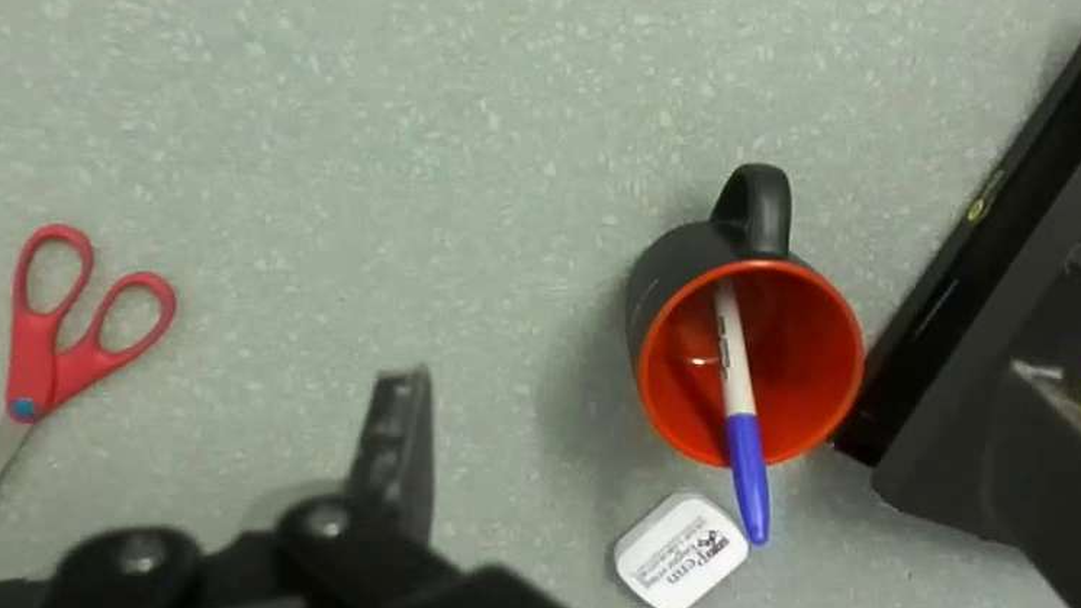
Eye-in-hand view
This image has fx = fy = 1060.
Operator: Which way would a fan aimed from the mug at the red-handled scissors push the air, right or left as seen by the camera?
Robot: Left
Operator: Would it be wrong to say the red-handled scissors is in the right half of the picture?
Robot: Yes
